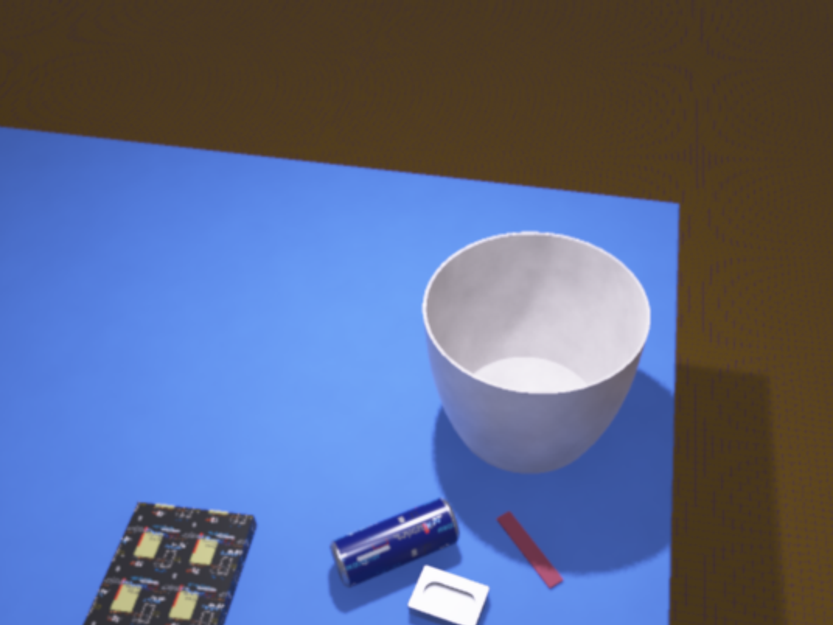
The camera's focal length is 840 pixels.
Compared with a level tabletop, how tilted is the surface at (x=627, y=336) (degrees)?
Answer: 84 deg
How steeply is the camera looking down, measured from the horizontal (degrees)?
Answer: 45 deg
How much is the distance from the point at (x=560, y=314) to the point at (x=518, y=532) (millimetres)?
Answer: 288 mm
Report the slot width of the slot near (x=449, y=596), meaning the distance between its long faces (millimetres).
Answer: 24 mm
